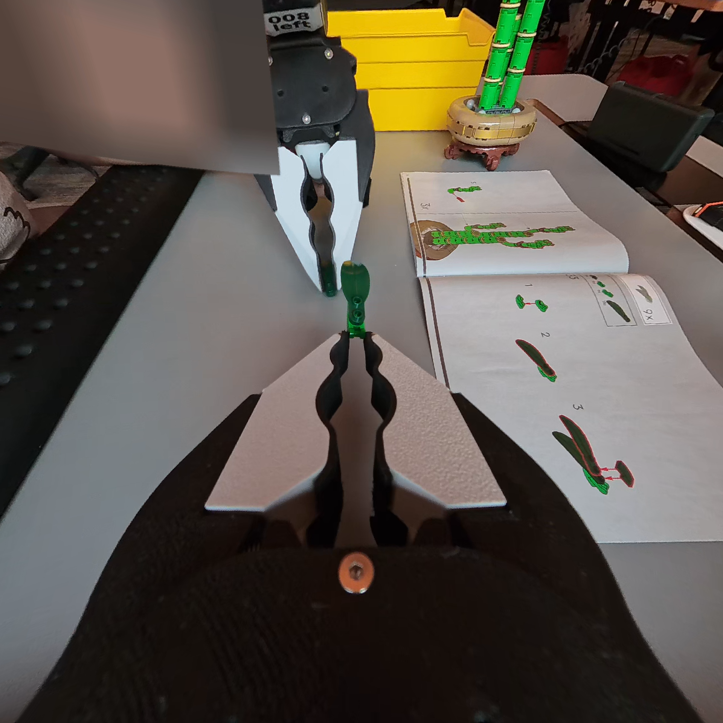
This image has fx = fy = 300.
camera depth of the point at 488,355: 206 mm
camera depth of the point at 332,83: 203 mm
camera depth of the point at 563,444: 170 mm
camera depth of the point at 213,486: 68 mm
